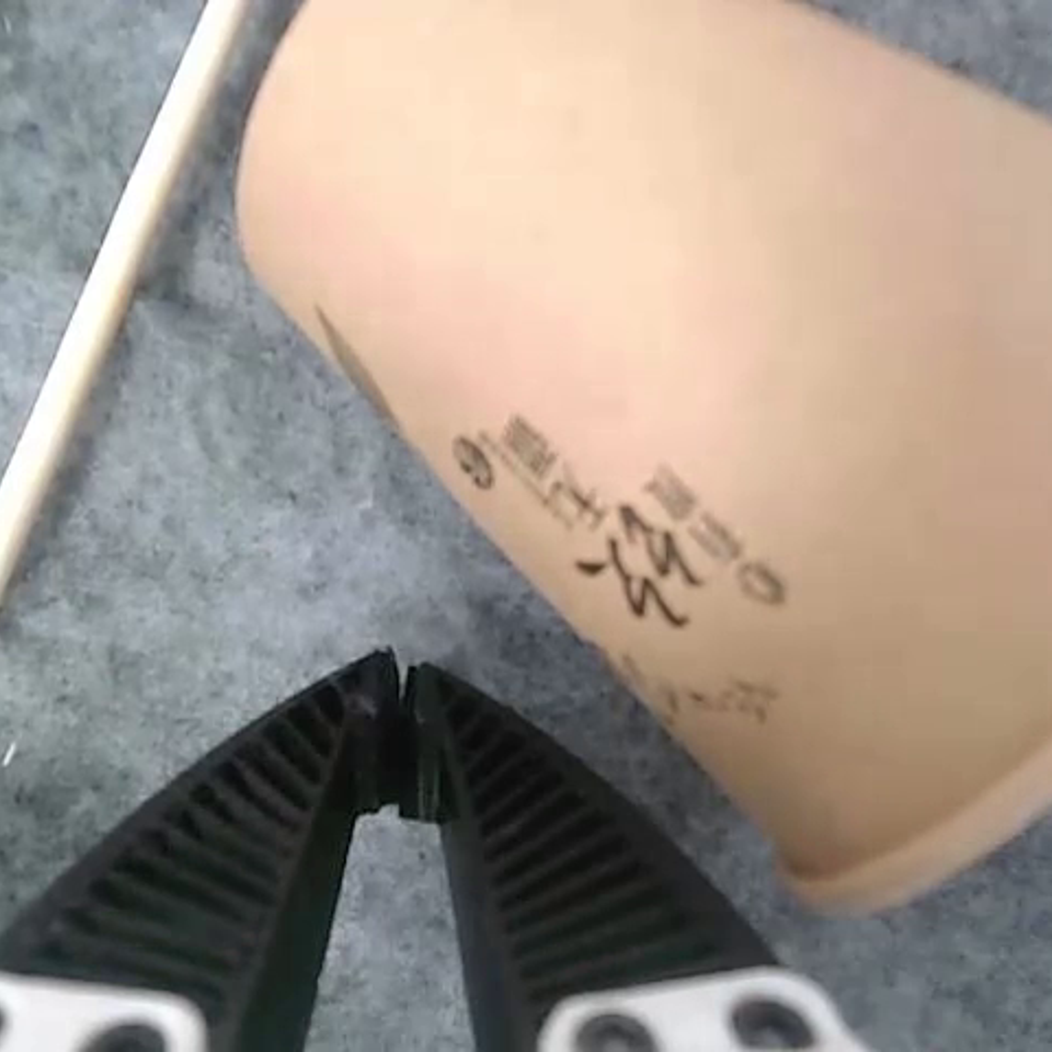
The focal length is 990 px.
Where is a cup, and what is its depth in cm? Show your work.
Location: (739, 395)
Opposite edges: (511, 559), (1021, 107)
Apparent span = sqrt((1021 - 511)^2 + (559 - 107)^2) = 681 px
Physical span: about 5.7 cm
Depth = focal length * physical span / apparent span = 990 * 5.7 / 681 = 8.3 cm
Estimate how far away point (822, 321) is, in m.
0.073
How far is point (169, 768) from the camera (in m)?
0.135
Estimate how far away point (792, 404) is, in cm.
7.4
